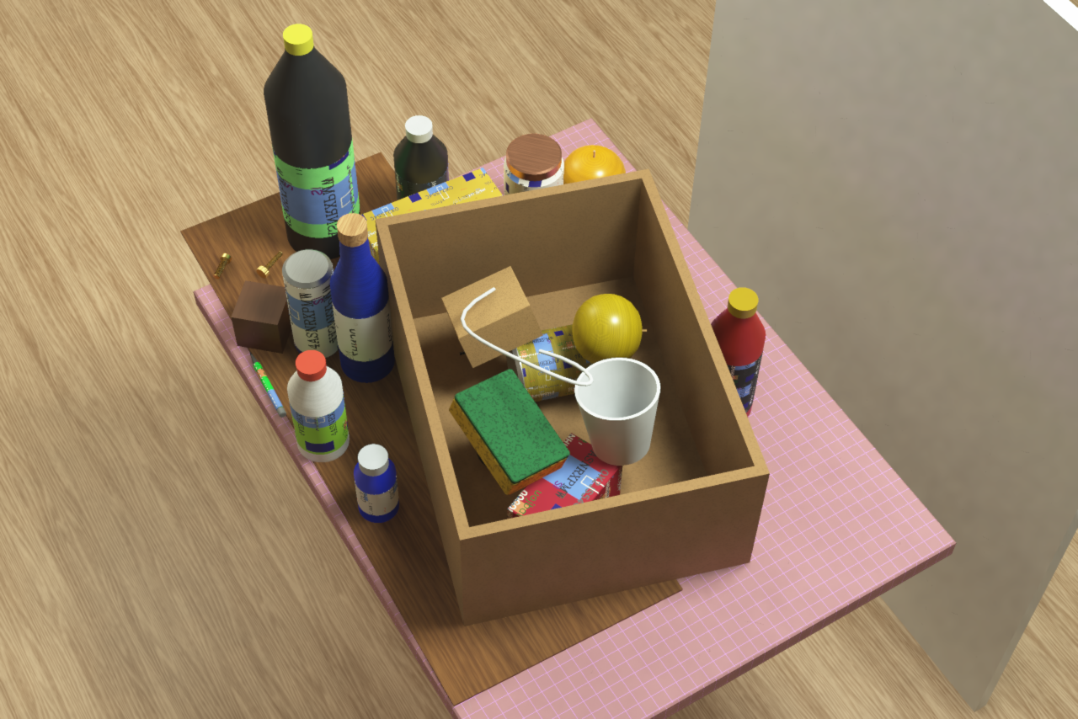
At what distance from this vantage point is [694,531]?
1.67m

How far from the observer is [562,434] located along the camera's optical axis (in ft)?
6.05

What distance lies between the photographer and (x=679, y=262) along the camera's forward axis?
5.811 feet

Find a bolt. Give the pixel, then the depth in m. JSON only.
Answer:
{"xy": [222, 265], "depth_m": 1.968}

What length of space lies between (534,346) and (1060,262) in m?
0.55

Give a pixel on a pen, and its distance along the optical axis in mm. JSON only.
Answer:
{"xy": [268, 386], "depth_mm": 1870}

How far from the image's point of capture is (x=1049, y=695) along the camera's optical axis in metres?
2.33

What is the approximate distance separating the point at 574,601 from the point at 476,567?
5.95 inches

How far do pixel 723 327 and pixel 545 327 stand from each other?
0.25 metres

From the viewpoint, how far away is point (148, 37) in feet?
10.07

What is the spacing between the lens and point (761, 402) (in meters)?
1.88

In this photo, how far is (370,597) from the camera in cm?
240.8

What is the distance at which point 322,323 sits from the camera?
184.9cm

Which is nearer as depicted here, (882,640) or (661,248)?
(661,248)

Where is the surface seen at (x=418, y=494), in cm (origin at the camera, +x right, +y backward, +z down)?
(-12.7, -180.0, 14.2)

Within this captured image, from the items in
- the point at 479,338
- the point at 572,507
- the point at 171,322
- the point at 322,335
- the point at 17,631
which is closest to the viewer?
the point at 572,507

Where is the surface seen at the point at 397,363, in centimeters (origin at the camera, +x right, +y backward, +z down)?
(-15.6, -189.2, 0.4)

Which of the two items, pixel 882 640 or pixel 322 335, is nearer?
pixel 322 335

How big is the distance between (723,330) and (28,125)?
163.8cm
